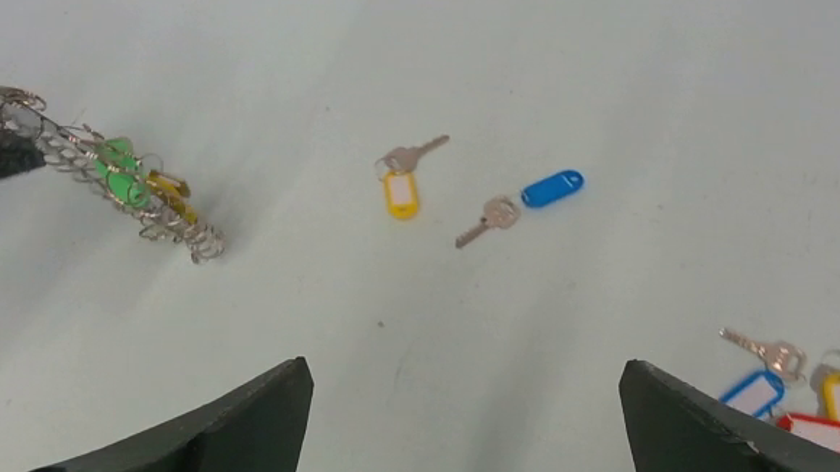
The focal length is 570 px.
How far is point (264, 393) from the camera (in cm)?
11.8
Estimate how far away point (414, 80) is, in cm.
46.7
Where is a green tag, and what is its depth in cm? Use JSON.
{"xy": [113, 152], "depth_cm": 32.3}
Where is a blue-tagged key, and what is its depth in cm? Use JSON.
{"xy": [565, 183], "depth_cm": 41.2}
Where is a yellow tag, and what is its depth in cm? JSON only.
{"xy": [400, 188], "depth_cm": 42.3}
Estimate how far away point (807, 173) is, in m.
0.409
